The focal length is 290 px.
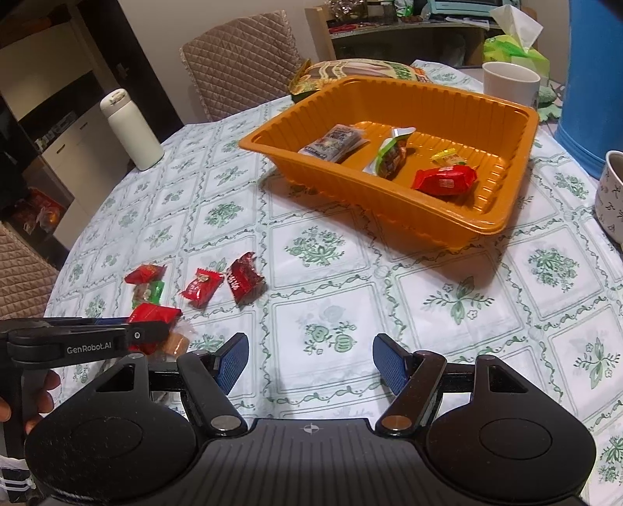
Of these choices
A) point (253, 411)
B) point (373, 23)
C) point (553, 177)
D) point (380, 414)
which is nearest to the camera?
point (380, 414)

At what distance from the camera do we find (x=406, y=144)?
293 mm

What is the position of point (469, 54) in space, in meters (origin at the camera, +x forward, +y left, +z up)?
(0.780, -0.621, 0.837)

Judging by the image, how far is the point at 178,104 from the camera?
3.810 ft

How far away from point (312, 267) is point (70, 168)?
97.20 inches

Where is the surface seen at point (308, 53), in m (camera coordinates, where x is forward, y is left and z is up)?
(1.062, 0.009, 0.981)

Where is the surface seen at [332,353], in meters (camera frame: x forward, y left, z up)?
(0.201, -0.016, -0.060)

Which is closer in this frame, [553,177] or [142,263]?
[553,177]

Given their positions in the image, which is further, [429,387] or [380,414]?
[380,414]

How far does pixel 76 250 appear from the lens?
1.405ft

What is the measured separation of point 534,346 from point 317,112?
347mm

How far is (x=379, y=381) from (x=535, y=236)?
0.189m

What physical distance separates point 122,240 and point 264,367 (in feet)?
1.080

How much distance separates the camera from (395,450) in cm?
4.8

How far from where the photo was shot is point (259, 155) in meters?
0.393

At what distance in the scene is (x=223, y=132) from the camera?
493mm

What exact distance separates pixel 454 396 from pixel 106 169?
9.491 feet

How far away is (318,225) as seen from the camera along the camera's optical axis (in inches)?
10.88

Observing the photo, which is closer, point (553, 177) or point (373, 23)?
point (553, 177)

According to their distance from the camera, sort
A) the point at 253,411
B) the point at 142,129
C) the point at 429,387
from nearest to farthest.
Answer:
the point at 429,387
the point at 253,411
the point at 142,129

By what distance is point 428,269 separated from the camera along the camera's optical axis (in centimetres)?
21.9

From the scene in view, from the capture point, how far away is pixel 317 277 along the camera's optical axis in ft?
0.801

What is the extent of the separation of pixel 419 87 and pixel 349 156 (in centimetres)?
13.0
